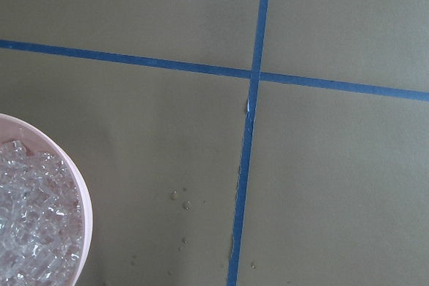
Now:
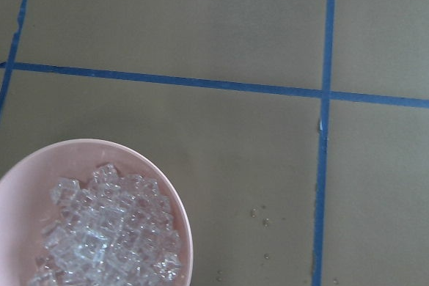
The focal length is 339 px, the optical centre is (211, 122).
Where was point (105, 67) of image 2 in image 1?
[25, 38]
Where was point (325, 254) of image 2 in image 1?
[244, 239]
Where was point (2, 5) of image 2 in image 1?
out of view
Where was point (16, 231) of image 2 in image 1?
out of view
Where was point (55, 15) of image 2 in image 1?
out of view
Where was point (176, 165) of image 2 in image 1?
[95, 144]
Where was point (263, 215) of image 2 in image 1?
[184, 199]
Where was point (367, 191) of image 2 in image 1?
[290, 175]
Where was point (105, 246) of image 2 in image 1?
[0, 227]
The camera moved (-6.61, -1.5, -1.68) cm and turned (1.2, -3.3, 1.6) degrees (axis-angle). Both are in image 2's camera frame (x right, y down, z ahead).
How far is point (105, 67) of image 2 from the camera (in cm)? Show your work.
Match in image 1: (25, 38)
Lens distortion: small
Corrected for the turn = (25, 38) rotated by (-1.2, 3.3, -1.6) degrees = (48, 53)
Shift in x = 48 - 105 = -57 px
Pixels from centre = 48 - 211 = -163 px
Depth = (focal length * move right - pixels from centre * move ahead) / shift = (339 * (-6.61) - (-163) * (-1.68)) / (-57) = (-2240.79 - 273.84) / (-57) = -2514.63 / (-57) = 44.1 cm
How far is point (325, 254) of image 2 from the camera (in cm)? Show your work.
Match in image 1: (244, 239)
Lens distortion: small
Corrected for the turn = (244, 239) rotated by (-1.2, 3.3, -1.6) degrees = (268, 247)
Shift in x = 268 - 325 = -57 px
Pixels from centre = 268 - 211 = 57 px
Depth = (focal length * move right - pixels from centre * move ahead) / shift = (339 * (-6.61) - 57 * (-1.68)) / (-57) = (-2240.79 - (-95.76)) / (-57) = -2145.03 / (-57) = 37.6 cm
